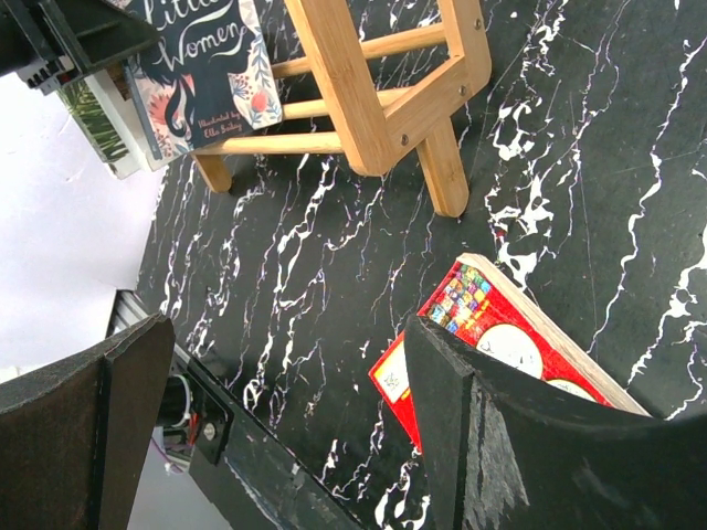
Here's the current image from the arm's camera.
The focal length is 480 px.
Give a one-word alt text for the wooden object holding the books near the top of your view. Rack
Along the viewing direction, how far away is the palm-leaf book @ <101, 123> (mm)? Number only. 431
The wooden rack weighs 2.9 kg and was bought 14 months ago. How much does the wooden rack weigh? The wooden rack weighs 2.9 kg.
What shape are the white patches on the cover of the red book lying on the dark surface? They are round, like circles.
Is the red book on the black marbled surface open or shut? It's shut.
